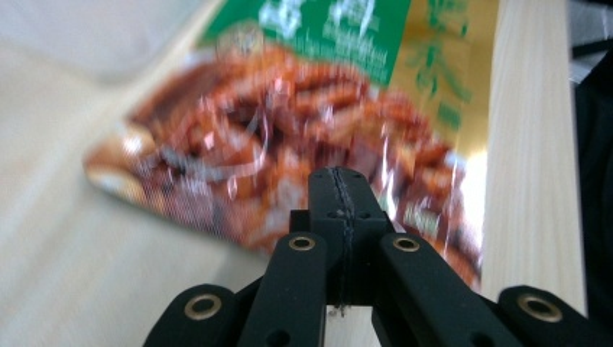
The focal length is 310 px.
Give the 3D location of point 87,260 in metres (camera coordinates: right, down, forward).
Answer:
(-0.080, 0.032, 0.114)

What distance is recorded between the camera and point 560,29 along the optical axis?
9.03 inches

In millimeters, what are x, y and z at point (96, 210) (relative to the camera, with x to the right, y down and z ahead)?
(-83, 14, 122)

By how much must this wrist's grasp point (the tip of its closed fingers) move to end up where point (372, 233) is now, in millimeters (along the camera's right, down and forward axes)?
(6, 7, -37)

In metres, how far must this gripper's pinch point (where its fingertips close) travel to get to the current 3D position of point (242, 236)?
0.041

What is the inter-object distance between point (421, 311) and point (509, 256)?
11.7 centimetres

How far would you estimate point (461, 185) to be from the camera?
15.3cm

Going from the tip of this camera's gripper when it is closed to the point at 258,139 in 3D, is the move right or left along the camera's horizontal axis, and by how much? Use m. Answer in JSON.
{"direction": "left", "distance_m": 0.031}

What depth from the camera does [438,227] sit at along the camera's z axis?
14.0 centimetres

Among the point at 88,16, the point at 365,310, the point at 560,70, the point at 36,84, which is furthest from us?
the point at 560,70

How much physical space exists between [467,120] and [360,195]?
0.387 feet

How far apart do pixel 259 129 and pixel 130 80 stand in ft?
0.225

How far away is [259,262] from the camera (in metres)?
0.124

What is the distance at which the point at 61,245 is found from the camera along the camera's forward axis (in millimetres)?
115

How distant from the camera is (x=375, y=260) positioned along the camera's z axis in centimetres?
7.4

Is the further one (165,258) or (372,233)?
(165,258)

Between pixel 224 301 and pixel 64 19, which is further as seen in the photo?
pixel 64 19

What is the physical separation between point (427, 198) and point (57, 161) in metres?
0.160

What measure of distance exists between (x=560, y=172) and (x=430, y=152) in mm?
78

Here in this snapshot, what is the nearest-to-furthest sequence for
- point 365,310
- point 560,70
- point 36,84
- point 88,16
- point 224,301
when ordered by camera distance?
point 224,301
point 365,310
point 36,84
point 88,16
point 560,70

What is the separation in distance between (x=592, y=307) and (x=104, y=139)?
1.041 ft

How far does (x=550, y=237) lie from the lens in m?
0.149

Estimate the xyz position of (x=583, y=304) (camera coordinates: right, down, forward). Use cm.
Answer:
(12.1, 5.7, 13.6)

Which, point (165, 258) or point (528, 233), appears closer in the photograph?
point (165, 258)

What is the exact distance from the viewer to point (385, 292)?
7.1 centimetres

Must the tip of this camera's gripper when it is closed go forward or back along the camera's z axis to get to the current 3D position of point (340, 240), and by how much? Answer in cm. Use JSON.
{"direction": "back", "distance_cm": 3.7}

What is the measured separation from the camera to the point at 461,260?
0.444 ft
